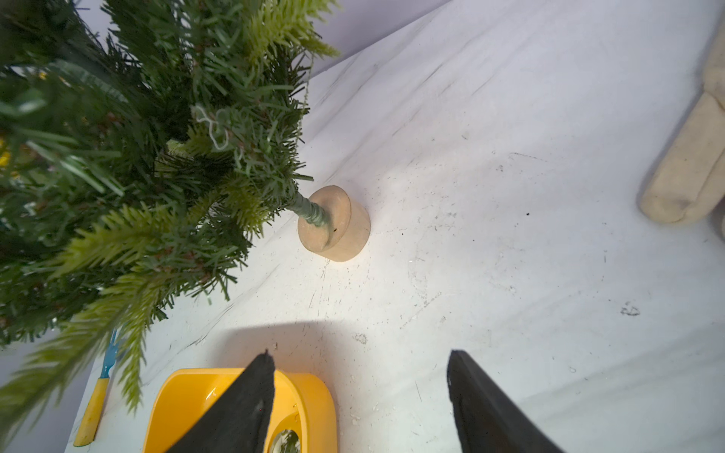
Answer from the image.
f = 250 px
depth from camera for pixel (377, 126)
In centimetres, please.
It's about 36.5 centimetres away.
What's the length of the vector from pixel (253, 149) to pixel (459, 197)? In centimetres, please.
22.0 centimetres or so.
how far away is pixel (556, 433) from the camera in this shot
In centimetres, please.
Pixel (556, 433) sits about 18.4 centimetres away.
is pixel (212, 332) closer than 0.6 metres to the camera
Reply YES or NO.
YES
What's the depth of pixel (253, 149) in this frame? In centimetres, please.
Approximately 12.4 centimetres.
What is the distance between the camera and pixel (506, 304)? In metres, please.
Pixel (506, 304) sits about 0.223 metres away.
